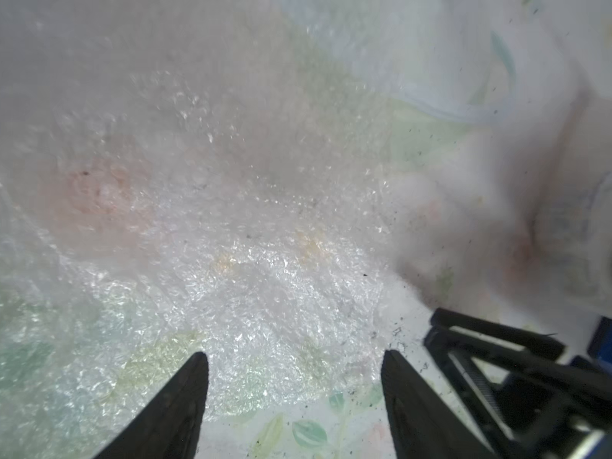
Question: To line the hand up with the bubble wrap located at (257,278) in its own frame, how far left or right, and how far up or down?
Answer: left by 2.8 centimeters / down by 2.0 centimeters

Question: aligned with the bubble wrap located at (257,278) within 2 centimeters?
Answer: nope

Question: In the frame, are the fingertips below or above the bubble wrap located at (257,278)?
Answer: below

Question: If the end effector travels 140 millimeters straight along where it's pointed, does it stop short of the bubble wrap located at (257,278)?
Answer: nope

